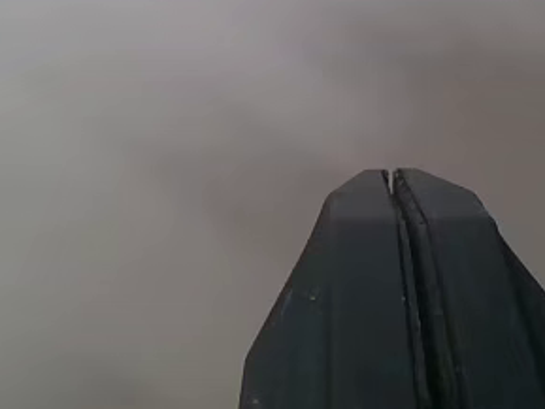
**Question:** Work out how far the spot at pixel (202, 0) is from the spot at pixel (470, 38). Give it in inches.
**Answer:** I get 3.4 inches.

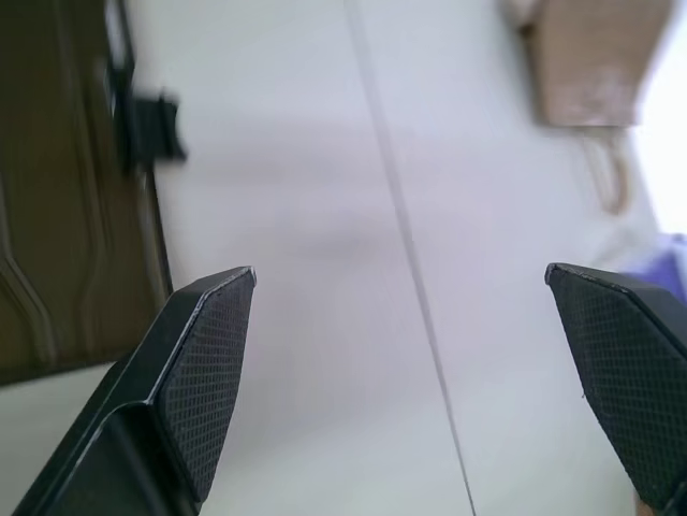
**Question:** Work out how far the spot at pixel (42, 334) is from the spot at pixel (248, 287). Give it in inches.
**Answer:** I get 4.5 inches.

